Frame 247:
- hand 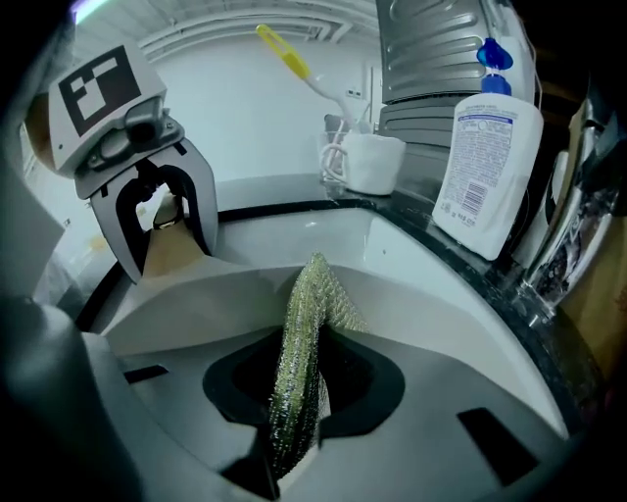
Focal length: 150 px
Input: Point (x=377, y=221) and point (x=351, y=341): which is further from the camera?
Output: Point (x=377, y=221)
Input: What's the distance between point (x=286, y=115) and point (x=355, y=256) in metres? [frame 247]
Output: 2.035 m
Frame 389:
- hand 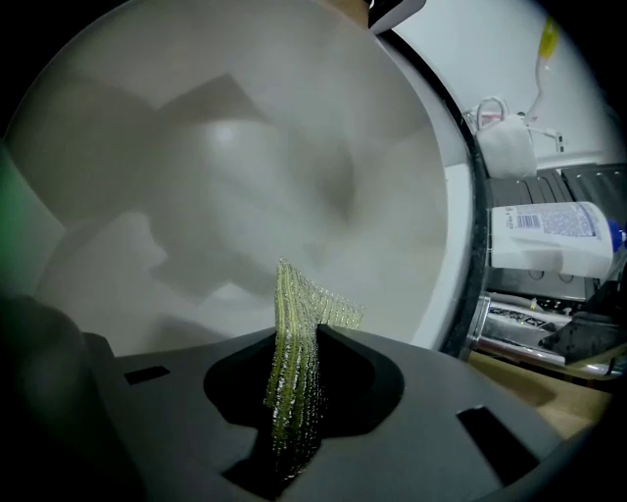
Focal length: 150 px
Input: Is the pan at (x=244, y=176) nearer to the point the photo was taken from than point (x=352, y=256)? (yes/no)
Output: Yes
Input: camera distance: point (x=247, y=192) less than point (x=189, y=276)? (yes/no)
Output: No
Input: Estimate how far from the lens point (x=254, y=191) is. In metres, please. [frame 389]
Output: 0.111 m
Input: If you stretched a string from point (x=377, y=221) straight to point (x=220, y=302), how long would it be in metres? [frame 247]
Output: 0.211 m
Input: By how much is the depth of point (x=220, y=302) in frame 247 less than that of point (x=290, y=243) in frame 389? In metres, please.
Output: 0.034 m
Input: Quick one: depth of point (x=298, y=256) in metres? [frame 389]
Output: 0.130 m
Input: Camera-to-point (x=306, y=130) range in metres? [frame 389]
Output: 0.121 m
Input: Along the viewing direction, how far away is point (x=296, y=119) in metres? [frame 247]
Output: 1.442 m
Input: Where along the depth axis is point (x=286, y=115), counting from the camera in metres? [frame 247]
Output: 1.389 m
